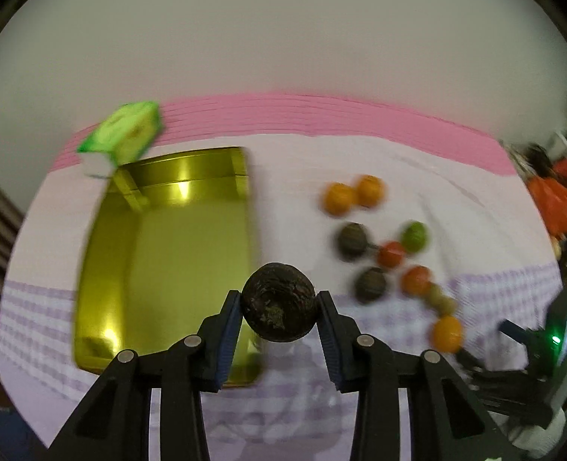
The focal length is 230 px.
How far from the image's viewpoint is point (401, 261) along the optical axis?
216 millimetres

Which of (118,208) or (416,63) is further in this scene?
(416,63)

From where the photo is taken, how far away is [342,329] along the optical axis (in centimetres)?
8.6

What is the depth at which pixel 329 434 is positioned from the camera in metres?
0.143

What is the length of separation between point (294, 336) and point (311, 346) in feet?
0.324

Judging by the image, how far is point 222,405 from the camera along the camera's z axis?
0.154 m

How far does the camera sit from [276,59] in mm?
346

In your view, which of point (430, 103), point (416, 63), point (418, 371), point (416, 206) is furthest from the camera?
point (430, 103)

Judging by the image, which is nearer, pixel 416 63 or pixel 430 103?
pixel 416 63

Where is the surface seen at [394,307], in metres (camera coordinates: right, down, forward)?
(0.115, 0.078, 0.211)

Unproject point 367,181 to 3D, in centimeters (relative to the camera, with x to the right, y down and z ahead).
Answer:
(9.8, -5.8, 25.6)

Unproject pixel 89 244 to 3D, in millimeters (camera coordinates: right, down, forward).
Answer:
(-200, 12, 177)

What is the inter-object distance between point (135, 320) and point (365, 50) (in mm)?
550

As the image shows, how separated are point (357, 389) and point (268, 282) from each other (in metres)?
0.063

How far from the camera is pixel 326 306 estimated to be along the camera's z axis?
0.102m

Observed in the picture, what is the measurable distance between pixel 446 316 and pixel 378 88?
44.3 centimetres

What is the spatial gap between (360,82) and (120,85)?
50.1cm

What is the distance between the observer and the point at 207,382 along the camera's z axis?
0.202ft

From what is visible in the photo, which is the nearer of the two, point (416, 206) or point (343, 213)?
point (343, 213)

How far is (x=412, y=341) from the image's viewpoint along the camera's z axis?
191mm

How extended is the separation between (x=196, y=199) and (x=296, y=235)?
0.126m

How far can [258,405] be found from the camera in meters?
0.157

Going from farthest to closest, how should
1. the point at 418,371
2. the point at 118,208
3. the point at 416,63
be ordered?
1. the point at 416,63
2. the point at 118,208
3. the point at 418,371
